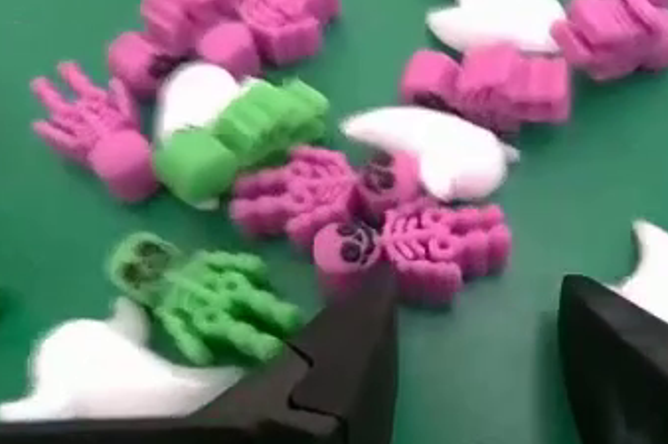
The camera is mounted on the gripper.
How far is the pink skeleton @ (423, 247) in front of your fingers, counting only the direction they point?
about 0.009 metres

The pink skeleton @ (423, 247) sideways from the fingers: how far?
0.012 metres to the left

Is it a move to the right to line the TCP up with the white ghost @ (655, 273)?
yes

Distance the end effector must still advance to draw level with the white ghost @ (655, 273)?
about 0.008 metres

